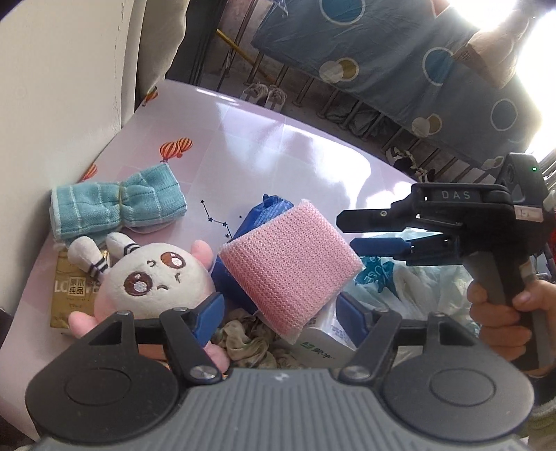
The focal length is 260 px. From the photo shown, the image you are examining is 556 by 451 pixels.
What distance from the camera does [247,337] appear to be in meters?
0.18

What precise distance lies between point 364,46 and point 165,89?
1.06 m

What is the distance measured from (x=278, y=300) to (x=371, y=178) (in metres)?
0.33

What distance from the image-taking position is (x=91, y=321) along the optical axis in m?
0.13

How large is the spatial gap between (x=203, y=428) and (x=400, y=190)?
48.8 cm

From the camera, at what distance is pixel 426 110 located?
3.674 ft

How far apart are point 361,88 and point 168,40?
3.736 ft

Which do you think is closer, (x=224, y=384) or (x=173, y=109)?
(x=224, y=384)

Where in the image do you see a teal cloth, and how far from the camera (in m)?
(115, 205), 0.207 m

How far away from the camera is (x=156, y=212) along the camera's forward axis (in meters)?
0.23

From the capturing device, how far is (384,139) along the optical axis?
4.576ft

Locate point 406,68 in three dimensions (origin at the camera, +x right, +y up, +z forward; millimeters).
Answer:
(616, 822, 982)

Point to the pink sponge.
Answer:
[290, 260]

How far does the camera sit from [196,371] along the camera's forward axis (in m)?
0.06

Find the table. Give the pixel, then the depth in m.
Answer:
(278, 139), 0.386 m

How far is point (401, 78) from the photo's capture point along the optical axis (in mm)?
1031

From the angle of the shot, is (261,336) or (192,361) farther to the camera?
(261,336)

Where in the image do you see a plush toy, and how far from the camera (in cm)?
[153, 281], 14.5 cm

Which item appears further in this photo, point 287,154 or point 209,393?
point 287,154

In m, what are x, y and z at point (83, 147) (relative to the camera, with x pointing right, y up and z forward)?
(-0.234, 0.102, 0.227)

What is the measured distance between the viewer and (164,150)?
0.30 meters
